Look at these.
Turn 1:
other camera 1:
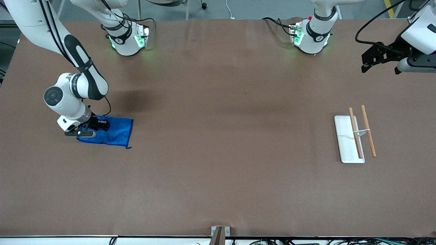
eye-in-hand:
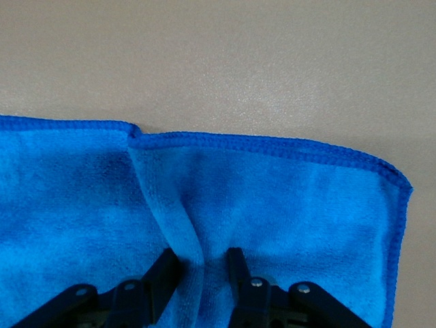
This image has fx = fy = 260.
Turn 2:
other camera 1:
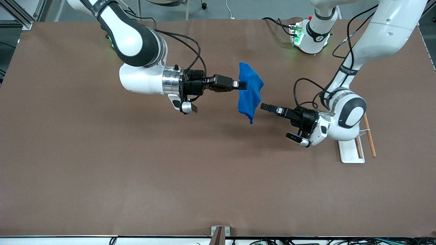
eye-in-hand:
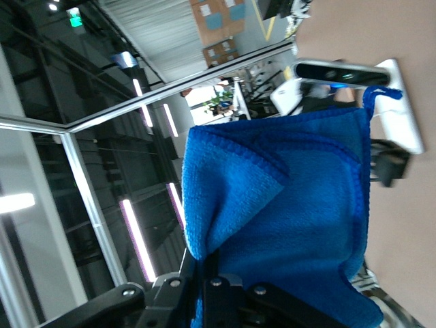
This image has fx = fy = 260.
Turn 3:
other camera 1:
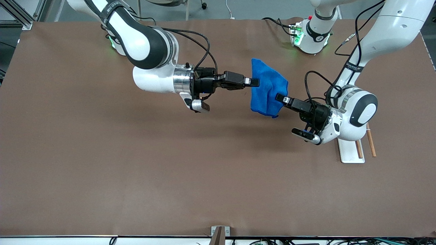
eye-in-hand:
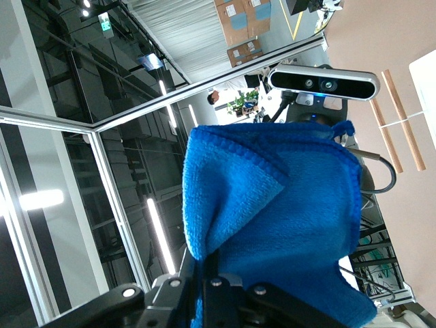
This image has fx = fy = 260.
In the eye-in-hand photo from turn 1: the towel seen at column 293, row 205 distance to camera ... 14cm
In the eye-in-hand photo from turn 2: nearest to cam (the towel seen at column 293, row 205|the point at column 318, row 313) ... The point at column 318, row 313
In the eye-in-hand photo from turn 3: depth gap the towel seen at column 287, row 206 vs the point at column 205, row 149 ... 2cm
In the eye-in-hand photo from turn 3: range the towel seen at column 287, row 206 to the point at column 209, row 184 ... 5cm
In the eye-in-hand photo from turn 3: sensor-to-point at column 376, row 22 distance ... 75cm
